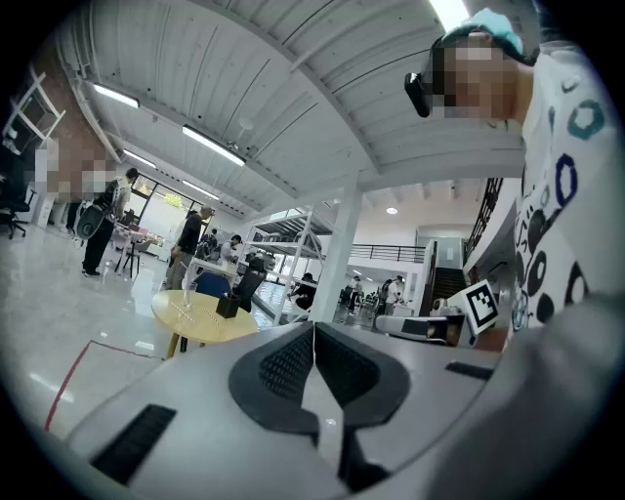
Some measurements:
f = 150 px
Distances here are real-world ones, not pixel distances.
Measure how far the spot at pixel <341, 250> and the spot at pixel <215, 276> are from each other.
About 5.1 ft.
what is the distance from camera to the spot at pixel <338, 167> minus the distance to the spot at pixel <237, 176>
About -3.4 ft.
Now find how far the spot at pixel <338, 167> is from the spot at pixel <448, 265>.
About 25.6 ft.
